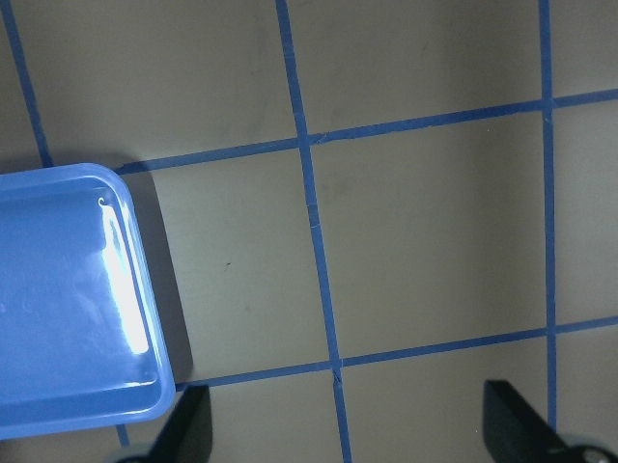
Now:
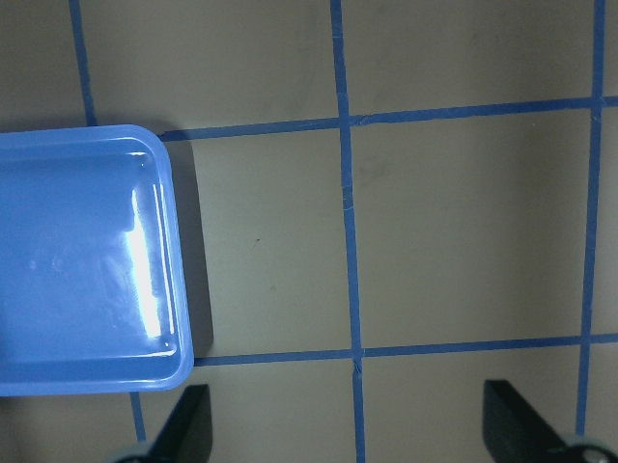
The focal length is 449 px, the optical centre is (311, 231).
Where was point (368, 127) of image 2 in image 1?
[327, 145]
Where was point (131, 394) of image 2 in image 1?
[118, 427]
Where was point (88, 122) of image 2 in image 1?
[43, 163]
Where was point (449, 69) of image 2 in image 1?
[402, 83]
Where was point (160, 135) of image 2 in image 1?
[119, 169]
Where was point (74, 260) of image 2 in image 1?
[44, 300]
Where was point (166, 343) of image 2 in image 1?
[146, 373]
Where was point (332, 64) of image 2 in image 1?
[286, 85]
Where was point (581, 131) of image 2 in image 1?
[534, 133]
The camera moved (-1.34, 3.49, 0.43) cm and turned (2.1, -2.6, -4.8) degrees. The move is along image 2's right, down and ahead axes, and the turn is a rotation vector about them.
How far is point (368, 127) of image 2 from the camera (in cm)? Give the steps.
Same point in image 1: (327, 145)
Lens distortion: small
With the camera's turn undone = (327, 145) rotated by (-2.1, 2.6, 4.8) degrees = (354, 164)
Shift in y = 164 - 127 = 37 px
Pixels from centre = 164 - 231 = -67 px
Depth = (focal length * move down - pixels from centre * move ahead) / shift = (449 * 3.49 - (-67) * 0.43) / 37 = (1567.01 - (-28.81)) / 37 = 1595.82 / 37 = 43.1 cm
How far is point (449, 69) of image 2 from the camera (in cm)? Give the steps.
Same point in image 1: (402, 83)
Lens distortion: small
With the camera's turn undone = (402, 83) rotated by (-2.1, 2.6, 4.8) degrees = (434, 108)
Shift in y = 108 - 69 = 39 px
Pixels from centre = 108 - 231 = -123 px
Depth = (focal length * move down - pixels from centre * move ahead) / shift = (449 * 3.49 - (-123) * 0.43) / 39 = (1567.01 - (-52.89)) / 39 = 1619.9 / 39 = 41.5 cm
